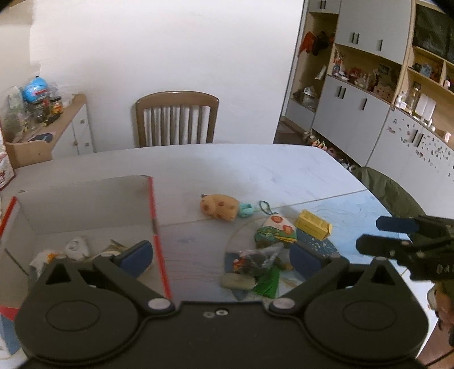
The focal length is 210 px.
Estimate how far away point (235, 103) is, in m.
1.269
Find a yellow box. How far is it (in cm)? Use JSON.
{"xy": [313, 224], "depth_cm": 40.0}
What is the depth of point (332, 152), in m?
2.359
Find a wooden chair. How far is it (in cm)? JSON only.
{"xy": [175, 119], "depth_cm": 111.9}
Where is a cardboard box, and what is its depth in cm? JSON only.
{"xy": [85, 204], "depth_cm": 31.3}
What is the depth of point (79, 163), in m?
0.501
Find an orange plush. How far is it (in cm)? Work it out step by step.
Location: (218, 209)
Edges: (200, 202), (239, 210)
Apparent span = √((239 - 200)² + (210 - 202)²) = 40 px
True span ≈ 7.7 cm
Depth = focal length · true span / apparent span = 210 · 7.7 / 40 = 40.4 cm
